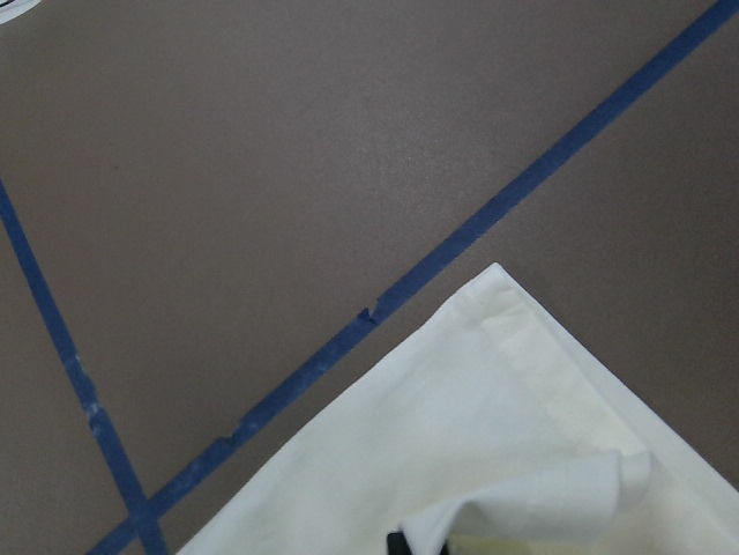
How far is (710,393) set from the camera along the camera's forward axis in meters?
0.181

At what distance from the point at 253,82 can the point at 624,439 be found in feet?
0.866

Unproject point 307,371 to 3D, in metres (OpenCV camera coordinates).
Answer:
(-0.027, 0.041, 0.230)

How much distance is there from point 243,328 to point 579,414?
5.85 inches

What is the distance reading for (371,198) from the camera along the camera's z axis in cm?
25.6

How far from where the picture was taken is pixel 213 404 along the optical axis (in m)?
0.239

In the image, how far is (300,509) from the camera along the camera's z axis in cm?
20.4

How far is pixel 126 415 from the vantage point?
25.1cm

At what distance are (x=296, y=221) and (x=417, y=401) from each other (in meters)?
0.110

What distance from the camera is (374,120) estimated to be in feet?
0.898

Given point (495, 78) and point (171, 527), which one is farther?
point (495, 78)

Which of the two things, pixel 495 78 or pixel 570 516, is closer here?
pixel 570 516

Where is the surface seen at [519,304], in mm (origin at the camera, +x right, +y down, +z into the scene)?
(58, 11, 209)

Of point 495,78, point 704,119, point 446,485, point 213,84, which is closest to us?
point 446,485

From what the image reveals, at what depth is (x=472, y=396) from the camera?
0.200m

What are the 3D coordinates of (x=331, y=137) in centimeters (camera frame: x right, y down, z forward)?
(-2.0, -7.2, 27.8)

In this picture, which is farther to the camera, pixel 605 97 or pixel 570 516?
pixel 605 97

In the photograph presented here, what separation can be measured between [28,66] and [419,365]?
0.381m

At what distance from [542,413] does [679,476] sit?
4.6cm

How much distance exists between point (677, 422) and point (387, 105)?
0.192m

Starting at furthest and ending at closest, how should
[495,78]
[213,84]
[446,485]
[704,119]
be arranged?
[213,84]
[495,78]
[704,119]
[446,485]

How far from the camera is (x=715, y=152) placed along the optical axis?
8.39 inches

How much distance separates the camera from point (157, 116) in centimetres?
32.8
